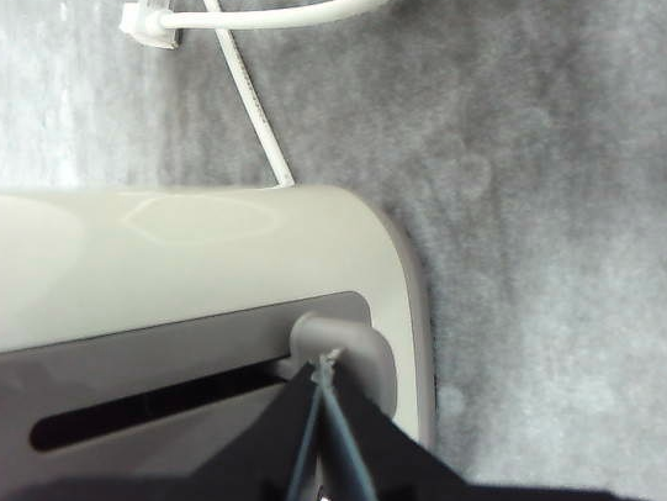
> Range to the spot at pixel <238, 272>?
14.4 centimeters
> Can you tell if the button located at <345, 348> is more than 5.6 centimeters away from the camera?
yep
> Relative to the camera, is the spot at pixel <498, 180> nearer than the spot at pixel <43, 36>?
yep
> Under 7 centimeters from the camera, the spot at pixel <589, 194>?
nope
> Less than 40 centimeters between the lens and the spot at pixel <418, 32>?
yep
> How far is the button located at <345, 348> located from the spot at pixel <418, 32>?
12.0 centimeters
